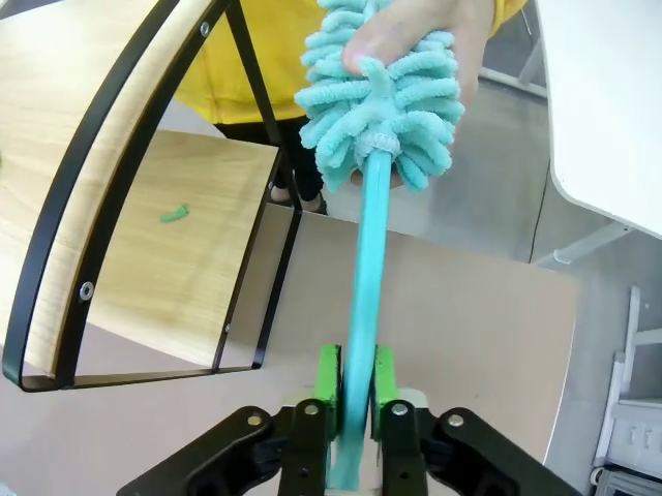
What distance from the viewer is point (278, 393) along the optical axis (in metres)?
0.426

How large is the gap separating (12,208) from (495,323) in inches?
18.91

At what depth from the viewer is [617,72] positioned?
551mm

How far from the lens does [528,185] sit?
138.8cm

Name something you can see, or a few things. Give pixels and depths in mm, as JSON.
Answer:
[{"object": "teal duster", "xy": [398, 109], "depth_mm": 136}]

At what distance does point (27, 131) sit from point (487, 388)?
0.498 m

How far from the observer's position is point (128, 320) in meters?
0.290

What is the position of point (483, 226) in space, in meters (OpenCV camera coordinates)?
(0.591, -0.114, 1.351)

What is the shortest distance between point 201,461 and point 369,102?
132 mm

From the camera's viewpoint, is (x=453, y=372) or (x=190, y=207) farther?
(x=453, y=372)

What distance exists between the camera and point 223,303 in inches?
11.45

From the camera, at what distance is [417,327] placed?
0.438 meters

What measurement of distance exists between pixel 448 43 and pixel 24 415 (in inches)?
27.92

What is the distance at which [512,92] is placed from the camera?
150.5 centimetres

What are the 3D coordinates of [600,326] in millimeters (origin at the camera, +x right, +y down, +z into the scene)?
(1091, 281, 1210)

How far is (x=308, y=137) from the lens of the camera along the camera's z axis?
0.493ft

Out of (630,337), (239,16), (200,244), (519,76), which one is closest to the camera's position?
(239,16)

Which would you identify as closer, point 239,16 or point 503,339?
point 239,16
